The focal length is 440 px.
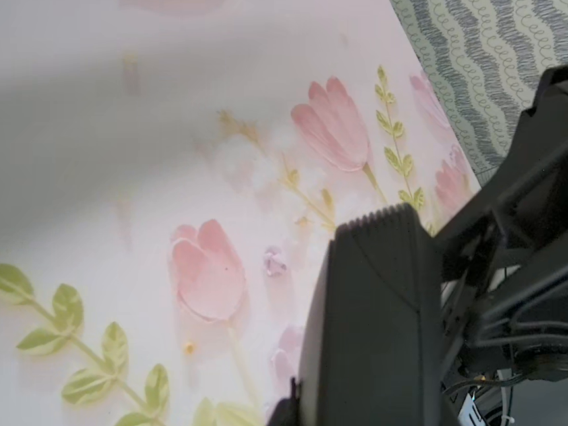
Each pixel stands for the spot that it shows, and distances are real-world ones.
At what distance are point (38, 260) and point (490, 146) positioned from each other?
641 mm

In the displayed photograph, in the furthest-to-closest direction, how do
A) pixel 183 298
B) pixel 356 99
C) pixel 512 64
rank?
pixel 512 64, pixel 356 99, pixel 183 298

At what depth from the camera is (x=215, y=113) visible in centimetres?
36.8

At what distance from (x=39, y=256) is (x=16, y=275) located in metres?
0.013

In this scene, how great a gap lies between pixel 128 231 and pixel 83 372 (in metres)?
0.077

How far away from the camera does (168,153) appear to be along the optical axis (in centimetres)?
33.3

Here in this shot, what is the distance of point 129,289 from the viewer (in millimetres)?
293

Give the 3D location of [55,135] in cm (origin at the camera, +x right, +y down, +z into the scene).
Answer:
(-13.2, -4.5, 29.0)

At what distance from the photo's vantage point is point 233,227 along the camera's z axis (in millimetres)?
349

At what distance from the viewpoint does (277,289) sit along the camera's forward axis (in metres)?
0.359

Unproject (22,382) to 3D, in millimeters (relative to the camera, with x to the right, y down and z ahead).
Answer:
(-123, 75, 251)

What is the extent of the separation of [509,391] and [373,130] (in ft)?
1.108

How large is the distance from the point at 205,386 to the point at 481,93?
581mm

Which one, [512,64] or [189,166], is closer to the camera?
[189,166]

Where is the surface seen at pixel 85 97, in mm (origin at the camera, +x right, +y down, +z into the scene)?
(-123, -71, 307)

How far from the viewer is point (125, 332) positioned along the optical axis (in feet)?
0.936

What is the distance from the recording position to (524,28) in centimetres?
57.9

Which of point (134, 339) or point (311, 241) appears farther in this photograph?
point (311, 241)

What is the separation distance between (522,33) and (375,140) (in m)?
0.307

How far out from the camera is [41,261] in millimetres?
269

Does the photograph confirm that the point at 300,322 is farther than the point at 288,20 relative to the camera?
No

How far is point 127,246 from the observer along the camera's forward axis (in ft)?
0.980

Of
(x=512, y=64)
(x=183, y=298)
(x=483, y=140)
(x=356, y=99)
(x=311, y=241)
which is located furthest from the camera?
(x=483, y=140)
